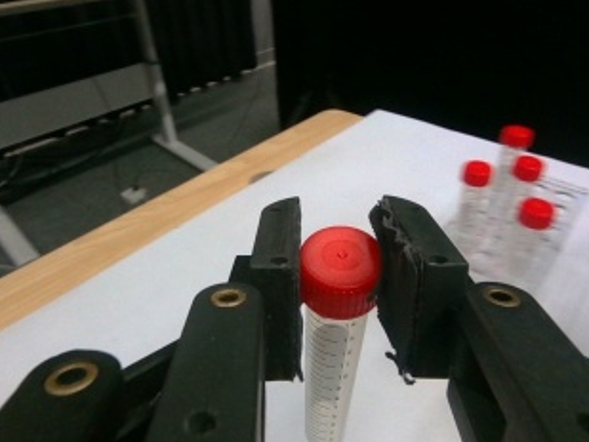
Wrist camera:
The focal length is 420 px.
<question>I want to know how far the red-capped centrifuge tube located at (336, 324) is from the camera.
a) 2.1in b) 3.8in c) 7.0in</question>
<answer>b)</answer>
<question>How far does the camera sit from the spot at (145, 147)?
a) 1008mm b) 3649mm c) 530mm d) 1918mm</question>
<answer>d)</answer>
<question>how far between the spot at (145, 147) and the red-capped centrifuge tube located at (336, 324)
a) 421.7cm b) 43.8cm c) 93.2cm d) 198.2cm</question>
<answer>d)</answer>
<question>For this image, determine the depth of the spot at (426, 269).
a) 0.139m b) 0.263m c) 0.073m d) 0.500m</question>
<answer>c)</answer>
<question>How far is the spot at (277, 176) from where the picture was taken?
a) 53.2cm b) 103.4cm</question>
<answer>a)</answer>
